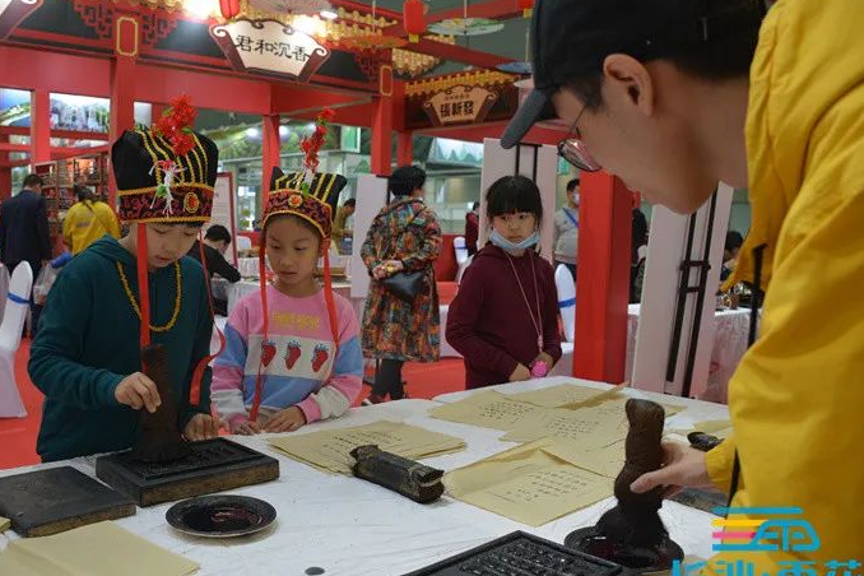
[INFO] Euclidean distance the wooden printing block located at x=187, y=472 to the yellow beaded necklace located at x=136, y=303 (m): 0.52
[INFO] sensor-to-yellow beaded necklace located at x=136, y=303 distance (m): 2.46
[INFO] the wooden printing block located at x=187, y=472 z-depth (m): 2.08
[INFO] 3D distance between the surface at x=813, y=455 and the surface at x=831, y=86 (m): 0.41
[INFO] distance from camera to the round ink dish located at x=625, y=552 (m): 1.83
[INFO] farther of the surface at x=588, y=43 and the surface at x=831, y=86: surface at x=588, y=43
